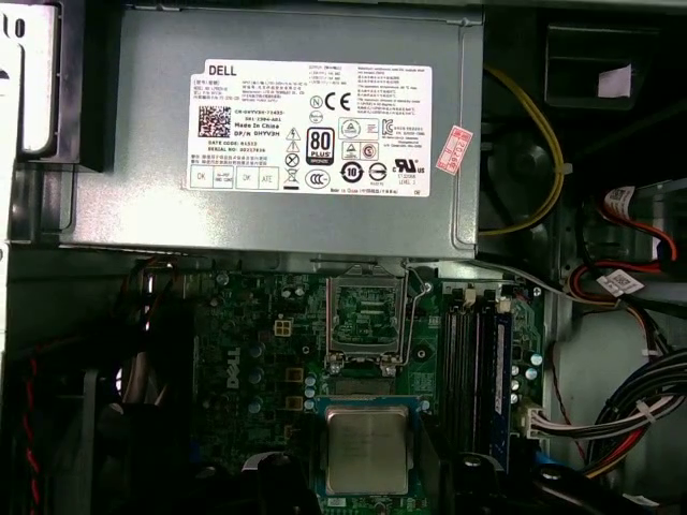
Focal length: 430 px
the surface at (528,416) vs the surface at (453,39) depth delta ... 117 mm.
distance between the surface at (503,408) and the surface at (528,416) ... 17 mm.
range to the cpu near (366,449) ... 151 mm.
